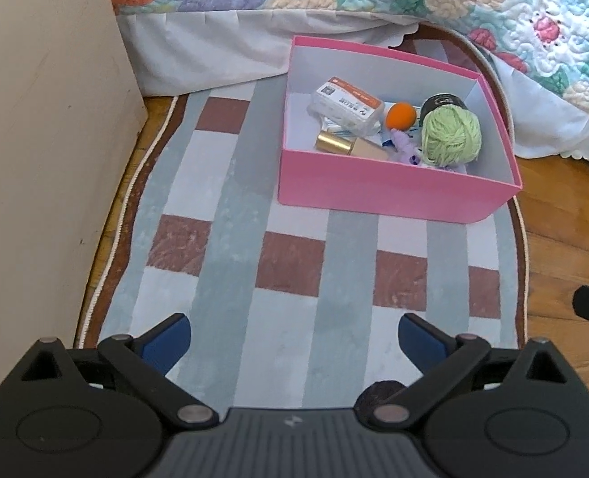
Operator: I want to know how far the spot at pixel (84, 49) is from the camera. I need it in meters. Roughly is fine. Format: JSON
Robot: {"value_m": 0.24}
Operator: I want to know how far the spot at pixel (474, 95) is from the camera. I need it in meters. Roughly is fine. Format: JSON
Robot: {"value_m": 0.41}
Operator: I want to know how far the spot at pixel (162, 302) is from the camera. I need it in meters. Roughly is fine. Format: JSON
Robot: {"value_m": 0.33}
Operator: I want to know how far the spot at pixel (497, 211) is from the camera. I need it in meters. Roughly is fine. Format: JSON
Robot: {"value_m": 0.42}
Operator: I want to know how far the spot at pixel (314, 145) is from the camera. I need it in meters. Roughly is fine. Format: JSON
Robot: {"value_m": 0.41}
